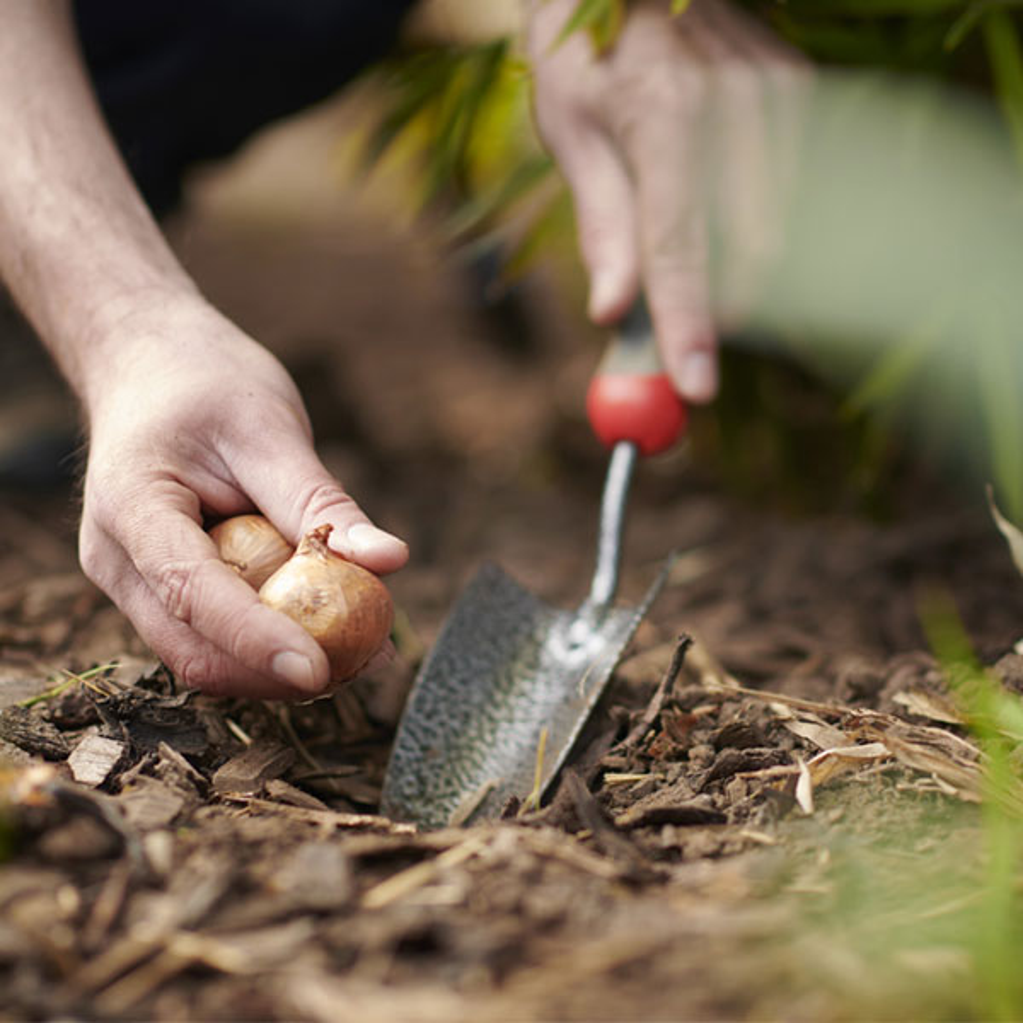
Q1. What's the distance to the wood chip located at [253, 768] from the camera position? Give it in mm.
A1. ~584 millimeters.

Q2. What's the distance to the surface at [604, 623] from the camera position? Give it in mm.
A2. ~685 millimeters.

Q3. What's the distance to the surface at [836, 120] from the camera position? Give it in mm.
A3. ~783 millimeters.

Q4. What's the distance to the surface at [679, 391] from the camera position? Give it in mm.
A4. ~747 millimeters.

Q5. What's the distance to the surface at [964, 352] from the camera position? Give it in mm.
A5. ~817 millimeters.

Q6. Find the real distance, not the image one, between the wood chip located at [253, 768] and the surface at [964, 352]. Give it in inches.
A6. ~17.2 inches.

